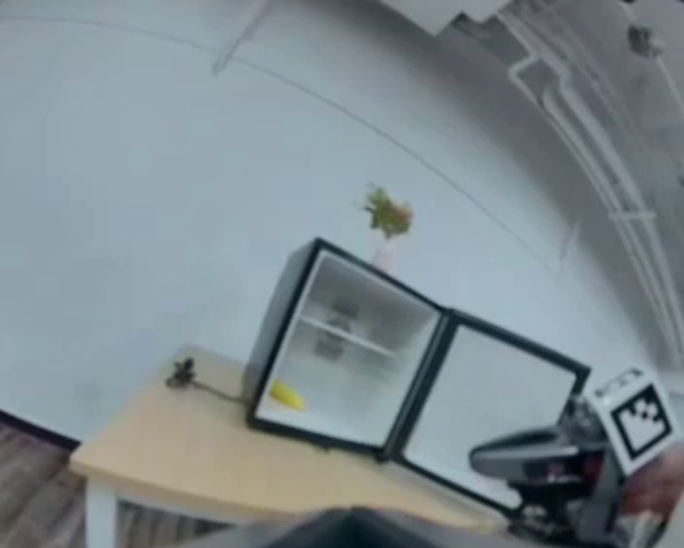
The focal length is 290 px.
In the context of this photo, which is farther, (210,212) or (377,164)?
(377,164)

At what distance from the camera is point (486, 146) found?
1887 mm

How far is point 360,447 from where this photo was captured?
0.694 meters

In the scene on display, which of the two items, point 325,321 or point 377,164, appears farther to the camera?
point 377,164

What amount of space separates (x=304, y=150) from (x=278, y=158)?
0.131 metres

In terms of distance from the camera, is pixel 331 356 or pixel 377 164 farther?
pixel 377 164

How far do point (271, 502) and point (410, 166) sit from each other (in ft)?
5.559

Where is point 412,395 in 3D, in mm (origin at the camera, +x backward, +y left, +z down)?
(-711, -191, 314)

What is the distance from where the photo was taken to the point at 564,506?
0.177 m

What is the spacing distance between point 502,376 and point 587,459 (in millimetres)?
533

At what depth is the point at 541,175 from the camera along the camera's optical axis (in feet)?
6.818

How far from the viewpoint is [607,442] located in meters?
0.164

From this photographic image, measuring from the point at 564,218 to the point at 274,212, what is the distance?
227.3 centimetres

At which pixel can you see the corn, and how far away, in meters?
(286,393), 0.748 meters

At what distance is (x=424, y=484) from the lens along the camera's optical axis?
646mm

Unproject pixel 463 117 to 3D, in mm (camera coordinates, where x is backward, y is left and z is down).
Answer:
(-1839, -761, -1049)

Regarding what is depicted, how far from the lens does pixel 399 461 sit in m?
0.639

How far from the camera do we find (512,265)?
189.6 cm
